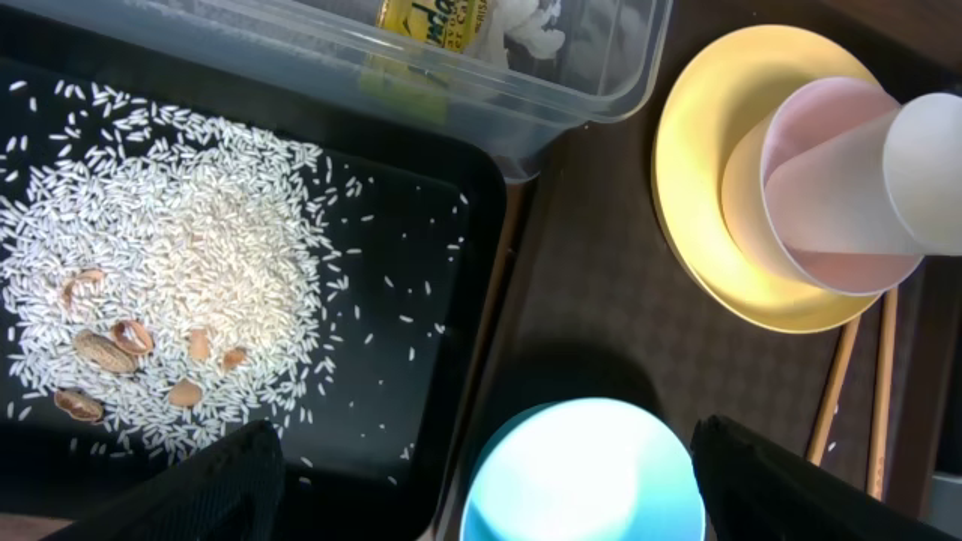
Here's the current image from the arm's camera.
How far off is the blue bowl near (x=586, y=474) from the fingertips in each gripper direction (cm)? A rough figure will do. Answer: Move 6 centimetres right, 14 centimetres down and 12 centimetres forward.
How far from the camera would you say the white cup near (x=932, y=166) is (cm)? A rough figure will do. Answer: Its depth is about 23 centimetres.
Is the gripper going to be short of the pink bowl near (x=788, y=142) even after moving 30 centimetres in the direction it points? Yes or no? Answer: No.
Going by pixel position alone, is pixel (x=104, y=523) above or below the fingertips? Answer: In the image, pixel (x=104, y=523) is below the fingertips.
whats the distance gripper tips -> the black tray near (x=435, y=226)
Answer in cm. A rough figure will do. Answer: The black tray is 18 centimetres away.
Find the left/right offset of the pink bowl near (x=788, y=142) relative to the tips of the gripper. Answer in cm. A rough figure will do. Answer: Estimate: 18 centimetres right.
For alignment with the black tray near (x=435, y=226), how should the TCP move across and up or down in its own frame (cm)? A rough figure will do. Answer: To center the black tray near (x=435, y=226) on the tool axis, the gripper moves 3 centimetres left and 2 centimetres down.
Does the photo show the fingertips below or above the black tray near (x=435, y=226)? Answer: The fingertips appear below the black tray near (x=435, y=226) in the photo.
